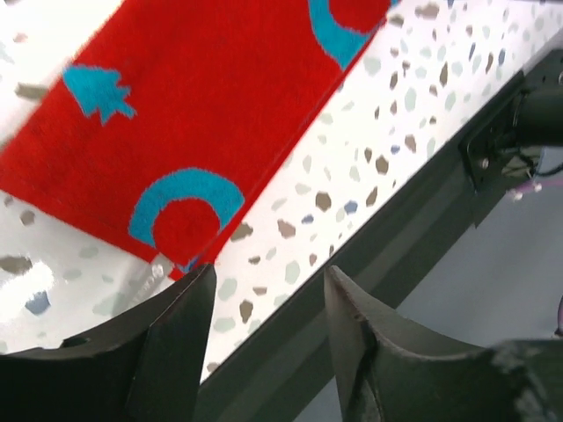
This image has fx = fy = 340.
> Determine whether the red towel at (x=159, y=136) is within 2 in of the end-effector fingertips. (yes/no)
No.
